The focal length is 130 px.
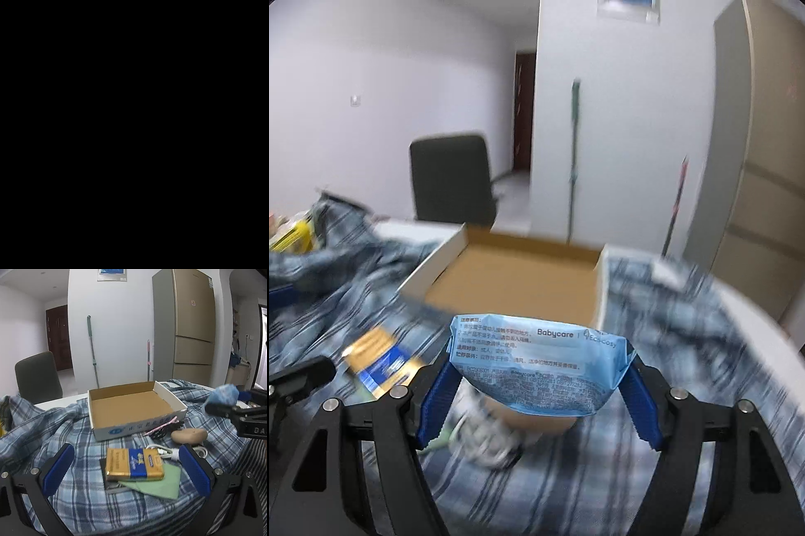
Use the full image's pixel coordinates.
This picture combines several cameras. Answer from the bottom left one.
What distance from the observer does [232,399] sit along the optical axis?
0.511 ft

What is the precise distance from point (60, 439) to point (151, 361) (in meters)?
1.461

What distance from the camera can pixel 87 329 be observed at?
1.119m

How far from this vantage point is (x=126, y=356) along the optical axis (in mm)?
1394

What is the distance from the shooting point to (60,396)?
1.088 metres

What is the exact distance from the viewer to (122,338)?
4.180 feet

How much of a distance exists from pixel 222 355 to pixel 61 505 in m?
1.812

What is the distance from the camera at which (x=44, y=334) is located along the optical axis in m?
2.609

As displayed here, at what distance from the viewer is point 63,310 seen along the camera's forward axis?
8.462 feet

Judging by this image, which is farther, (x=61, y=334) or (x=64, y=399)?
(x=61, y=334)

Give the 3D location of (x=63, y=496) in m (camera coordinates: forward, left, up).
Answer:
(0.138, 0.112, -0.153)

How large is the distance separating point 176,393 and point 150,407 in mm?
122

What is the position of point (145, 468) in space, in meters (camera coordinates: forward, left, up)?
(0.170, -0.019, -0.098)

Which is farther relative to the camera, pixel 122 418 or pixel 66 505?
pixel 122 418

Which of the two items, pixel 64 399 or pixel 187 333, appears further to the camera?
pixel 187 333

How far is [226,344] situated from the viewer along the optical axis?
3.745ft

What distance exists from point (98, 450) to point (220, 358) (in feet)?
5.460
